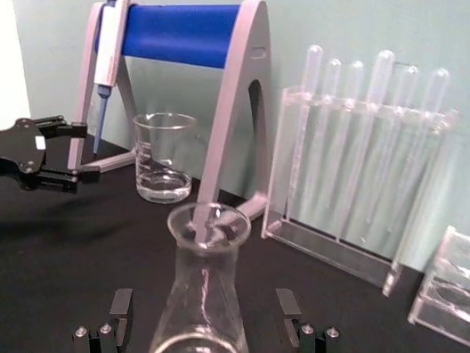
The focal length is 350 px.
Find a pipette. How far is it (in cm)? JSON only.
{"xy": [311, 74], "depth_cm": 36.7}
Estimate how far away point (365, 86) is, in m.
0.346
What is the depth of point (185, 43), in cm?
41.5
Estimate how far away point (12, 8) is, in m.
0.921
